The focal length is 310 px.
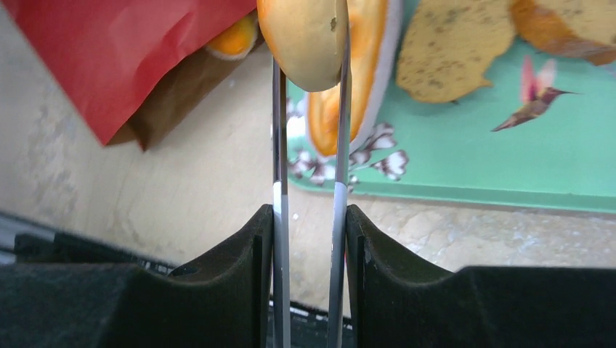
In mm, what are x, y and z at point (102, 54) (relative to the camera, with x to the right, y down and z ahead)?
(-220, -129, 322)

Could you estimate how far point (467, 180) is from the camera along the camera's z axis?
0.288 metres

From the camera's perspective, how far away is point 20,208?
1.556ft

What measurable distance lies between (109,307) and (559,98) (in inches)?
13.10

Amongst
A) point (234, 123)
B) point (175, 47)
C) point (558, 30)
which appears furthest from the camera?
point (234, 123)

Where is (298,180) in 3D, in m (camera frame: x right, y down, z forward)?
(-0.017, 0.002, 0.335)

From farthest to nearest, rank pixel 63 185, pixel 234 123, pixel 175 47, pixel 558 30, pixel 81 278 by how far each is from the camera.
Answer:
pixel 63 185, pixel 234 123, pixel 175 47, pixel 558 30, pixel 81 278

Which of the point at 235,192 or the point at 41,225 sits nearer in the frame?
the point at 235,192

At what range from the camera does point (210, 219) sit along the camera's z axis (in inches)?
14.89

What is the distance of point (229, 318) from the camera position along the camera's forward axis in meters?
0.065

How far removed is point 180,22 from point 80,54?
142mm

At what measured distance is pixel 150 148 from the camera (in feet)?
1.293

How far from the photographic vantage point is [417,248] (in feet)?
1.020

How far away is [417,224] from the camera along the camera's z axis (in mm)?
309

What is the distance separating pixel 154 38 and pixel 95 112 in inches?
4.38

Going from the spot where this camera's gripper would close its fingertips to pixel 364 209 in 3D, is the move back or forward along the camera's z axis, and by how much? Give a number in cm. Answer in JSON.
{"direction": "forward", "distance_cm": 17.3}

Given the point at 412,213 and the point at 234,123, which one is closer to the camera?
the point at 412,213

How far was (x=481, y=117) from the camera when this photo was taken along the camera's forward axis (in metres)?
0.279

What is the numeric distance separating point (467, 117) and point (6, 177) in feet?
2.119

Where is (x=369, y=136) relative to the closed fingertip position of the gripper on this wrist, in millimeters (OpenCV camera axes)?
(56, -57, 160)

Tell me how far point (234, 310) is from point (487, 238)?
287mm

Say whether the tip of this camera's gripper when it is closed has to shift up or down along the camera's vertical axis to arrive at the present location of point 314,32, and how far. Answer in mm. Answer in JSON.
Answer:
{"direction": "up", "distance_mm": 73}

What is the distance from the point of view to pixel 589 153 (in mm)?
258

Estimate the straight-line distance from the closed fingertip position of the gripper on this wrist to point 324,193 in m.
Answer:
0.185

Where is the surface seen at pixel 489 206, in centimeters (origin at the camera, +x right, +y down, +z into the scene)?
(16.2, 2.6, 28.8)

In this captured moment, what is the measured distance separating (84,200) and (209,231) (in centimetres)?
20.6

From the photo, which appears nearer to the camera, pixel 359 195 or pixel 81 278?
pixel 81 278
